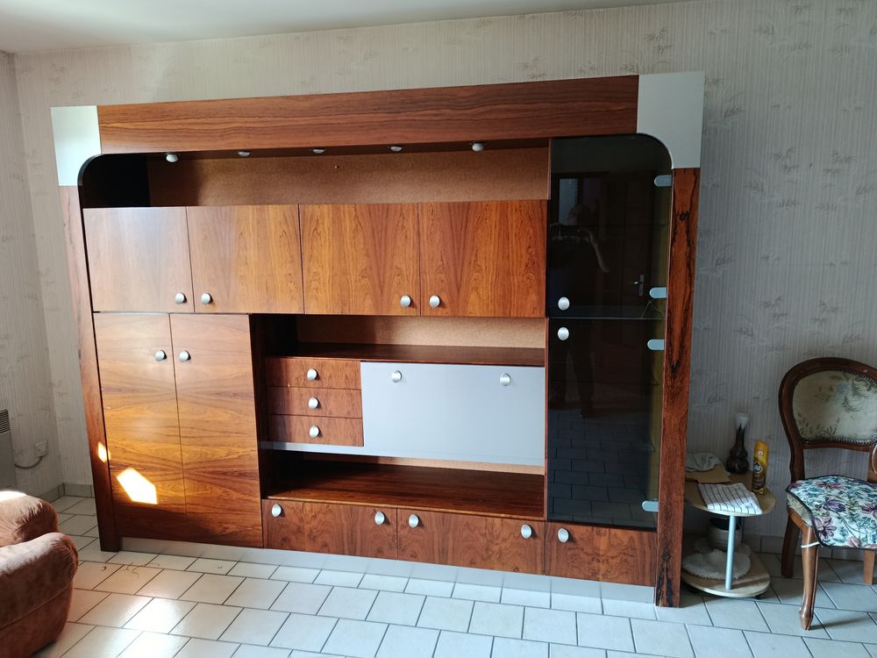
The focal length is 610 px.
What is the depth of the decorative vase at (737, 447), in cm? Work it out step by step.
Edges: (738, 413), (738, 474)
Real span ≈ 27.6 cm
Span in the image = 474 − 413 = 61 px
Depth = focal length × real span ÷ span in the image = 610 × 27.6 ÷ 61 = 276.0 cm
